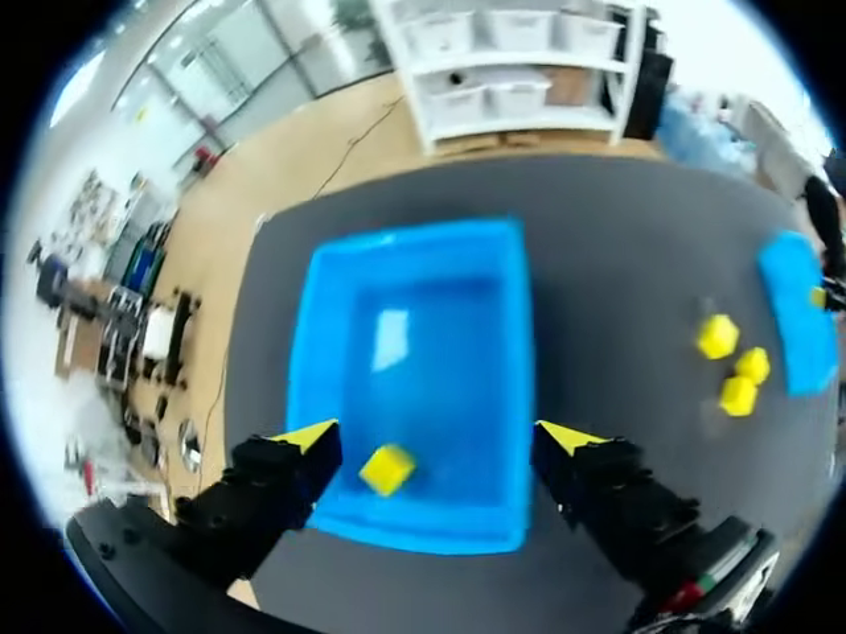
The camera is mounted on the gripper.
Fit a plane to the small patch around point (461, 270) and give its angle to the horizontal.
Around 84°
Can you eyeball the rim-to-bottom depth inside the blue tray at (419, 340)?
Around 2.7 inches
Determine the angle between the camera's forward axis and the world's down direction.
Around 23°
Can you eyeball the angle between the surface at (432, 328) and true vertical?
Around 89°
